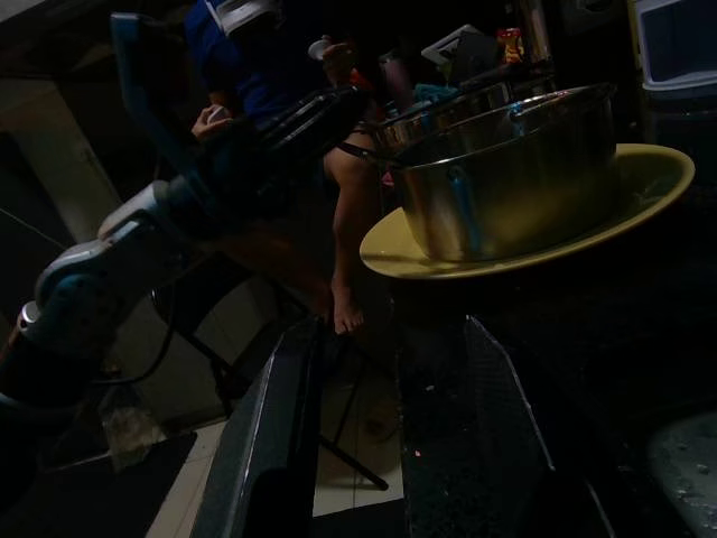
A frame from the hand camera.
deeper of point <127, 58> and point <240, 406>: point <127, 58>
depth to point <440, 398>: 0.17 meters
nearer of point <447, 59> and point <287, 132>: point <287, 132>
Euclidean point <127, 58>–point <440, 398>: 0.24 meters
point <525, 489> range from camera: 0.07 meters
